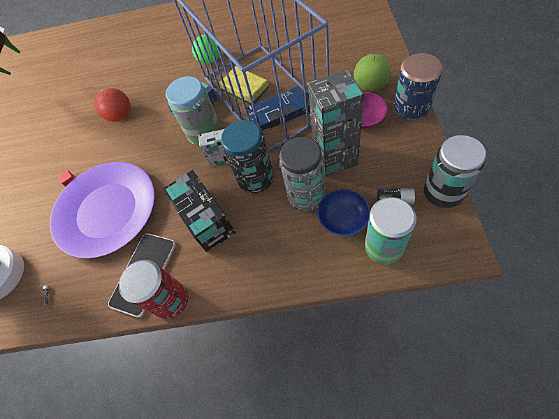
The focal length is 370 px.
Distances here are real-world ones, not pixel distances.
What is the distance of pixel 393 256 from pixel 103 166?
2.027 ft

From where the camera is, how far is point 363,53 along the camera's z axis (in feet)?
2.873

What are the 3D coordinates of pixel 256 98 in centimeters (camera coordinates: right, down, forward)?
(-5.1, -25.1, 84.7)

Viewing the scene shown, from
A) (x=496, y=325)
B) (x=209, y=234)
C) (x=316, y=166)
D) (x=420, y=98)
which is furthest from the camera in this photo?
(x=496, y=325)

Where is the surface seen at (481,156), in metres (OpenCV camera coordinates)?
(0.306, -0.081, 0.565)

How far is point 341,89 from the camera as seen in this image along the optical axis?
578mm

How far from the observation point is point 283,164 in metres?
0.594

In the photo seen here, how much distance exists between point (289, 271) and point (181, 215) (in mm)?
212

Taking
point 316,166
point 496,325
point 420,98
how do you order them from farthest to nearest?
point 496,325 > point 420,98 > point 316,166

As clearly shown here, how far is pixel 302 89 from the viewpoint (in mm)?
843

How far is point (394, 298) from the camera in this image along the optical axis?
1.430m

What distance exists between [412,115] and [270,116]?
0.950 ft

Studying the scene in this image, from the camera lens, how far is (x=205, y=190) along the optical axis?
66.6 centimetres

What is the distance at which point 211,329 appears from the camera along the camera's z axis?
4.821ft

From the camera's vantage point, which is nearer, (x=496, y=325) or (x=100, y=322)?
(x=100, y=322)

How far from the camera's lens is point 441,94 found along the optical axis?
185.4cm

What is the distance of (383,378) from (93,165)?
45.08 inches

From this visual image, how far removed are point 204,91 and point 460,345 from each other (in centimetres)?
121.6

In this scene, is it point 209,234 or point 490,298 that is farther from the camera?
point 490,298

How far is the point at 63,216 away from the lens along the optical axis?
29.90 inches

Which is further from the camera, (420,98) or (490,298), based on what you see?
(490,298)

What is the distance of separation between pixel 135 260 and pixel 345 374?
3.114 feet

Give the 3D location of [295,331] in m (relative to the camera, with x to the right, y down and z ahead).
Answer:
(0.060, 0.464, 1.424)
